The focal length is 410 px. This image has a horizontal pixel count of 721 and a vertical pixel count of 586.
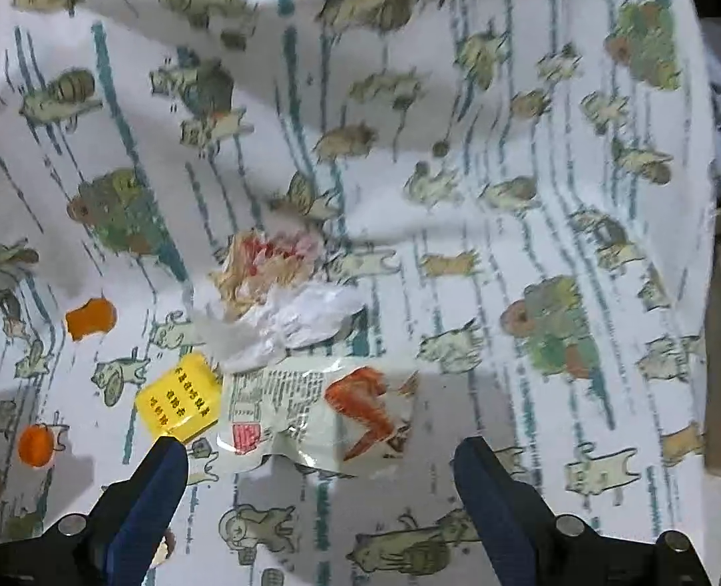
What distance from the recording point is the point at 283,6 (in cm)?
14.3

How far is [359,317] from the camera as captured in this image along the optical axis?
10.42 inches

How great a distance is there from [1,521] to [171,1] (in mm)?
361

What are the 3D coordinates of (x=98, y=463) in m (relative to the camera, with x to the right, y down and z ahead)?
(-0.174, 0.111, 0.214)

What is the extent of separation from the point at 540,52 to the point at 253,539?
0.358m

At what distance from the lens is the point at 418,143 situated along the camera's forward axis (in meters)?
0.265

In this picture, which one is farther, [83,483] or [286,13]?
[83,483]

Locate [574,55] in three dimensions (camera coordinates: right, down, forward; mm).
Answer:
(163, -180, 238)

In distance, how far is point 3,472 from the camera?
8.14 inches

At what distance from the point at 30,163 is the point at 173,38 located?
4.40 inches

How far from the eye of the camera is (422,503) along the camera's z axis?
19.3 centimetres

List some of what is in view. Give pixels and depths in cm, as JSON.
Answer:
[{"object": "yellow wrapper", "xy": [183, 403], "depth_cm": 23.2}, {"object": "flat snack packet", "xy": [323, 409], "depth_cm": 21.6}]

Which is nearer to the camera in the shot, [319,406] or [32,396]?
[319,406]

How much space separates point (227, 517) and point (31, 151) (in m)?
0.240

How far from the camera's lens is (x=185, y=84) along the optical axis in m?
0.181

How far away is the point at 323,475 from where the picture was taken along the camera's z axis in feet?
0.678

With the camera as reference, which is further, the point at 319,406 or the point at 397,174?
the point at 397,174

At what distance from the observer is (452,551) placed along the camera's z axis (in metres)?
0.176
